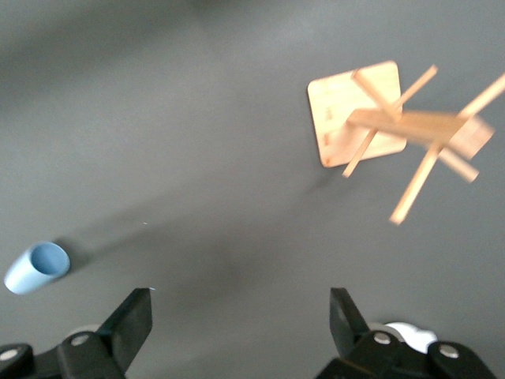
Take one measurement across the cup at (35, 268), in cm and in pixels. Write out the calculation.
True span ≈ 7.9 cm
Endpoints: (26, 250), (43, 284)
Span in pixels = √((43 - 26)² + (284 - 250)²) = 38 px
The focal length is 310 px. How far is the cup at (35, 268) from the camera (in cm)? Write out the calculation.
Depth = focal length × true span / span in pixels = 310 × 7.9 / 38 = 64.4 cm
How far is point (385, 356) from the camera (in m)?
0.095
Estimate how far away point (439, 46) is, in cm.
53.3
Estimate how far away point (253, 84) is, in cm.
55.9
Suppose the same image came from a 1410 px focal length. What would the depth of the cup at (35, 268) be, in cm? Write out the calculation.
Depth = focal length × true span / span in pixels = 1410 × 7.9 / 38 = 293.1 cm
